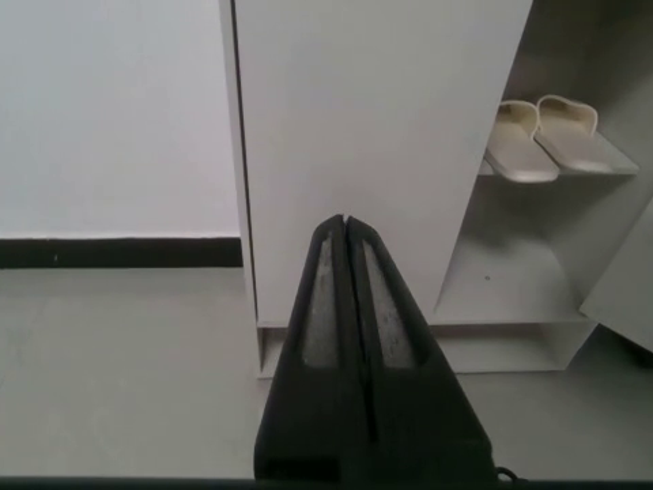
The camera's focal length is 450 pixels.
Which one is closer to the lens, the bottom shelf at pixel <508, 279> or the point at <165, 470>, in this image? The point at <165, 470>
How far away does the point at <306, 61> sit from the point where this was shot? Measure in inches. 16in
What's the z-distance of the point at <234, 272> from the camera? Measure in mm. 911mm
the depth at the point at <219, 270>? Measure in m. 0.92m
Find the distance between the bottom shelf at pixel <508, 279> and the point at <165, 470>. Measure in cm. 62cm
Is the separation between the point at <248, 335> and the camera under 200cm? Yes
